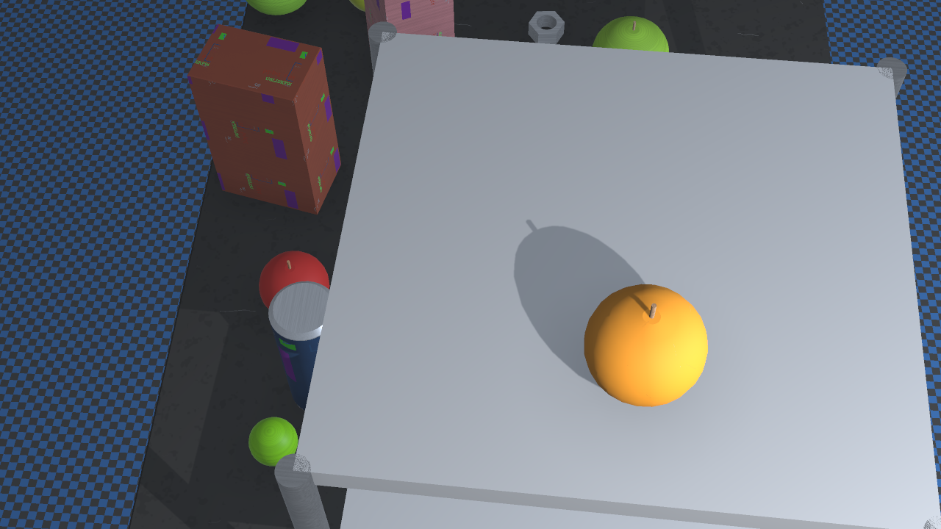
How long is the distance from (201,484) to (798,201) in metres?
0.55

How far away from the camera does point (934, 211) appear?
190.8cm

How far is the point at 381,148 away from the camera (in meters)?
0.72

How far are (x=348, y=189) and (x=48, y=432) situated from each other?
0.81m

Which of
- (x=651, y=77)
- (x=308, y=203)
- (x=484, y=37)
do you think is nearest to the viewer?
(x=651, y=77)

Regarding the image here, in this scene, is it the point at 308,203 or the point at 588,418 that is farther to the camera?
the point at 308,203

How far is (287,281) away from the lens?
102.7 centimetres

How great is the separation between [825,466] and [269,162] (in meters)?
0.63

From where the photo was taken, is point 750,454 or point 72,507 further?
point 72,507

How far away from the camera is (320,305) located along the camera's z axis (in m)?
0.92

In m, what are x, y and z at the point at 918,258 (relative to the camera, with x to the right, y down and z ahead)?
(0.692, -0.010, 1.861)

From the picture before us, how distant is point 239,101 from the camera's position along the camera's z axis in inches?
40.19

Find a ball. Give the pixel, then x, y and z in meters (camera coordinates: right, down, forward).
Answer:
[272, 440], at (-0.159, 0.141, 0.964)

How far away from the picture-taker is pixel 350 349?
0.64 m

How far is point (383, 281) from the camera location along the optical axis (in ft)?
2.18

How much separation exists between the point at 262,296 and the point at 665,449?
20.46 inches

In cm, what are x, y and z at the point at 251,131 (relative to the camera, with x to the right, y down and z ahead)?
(-19.2, -11.6, 105.2)

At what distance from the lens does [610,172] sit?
704 millimetres
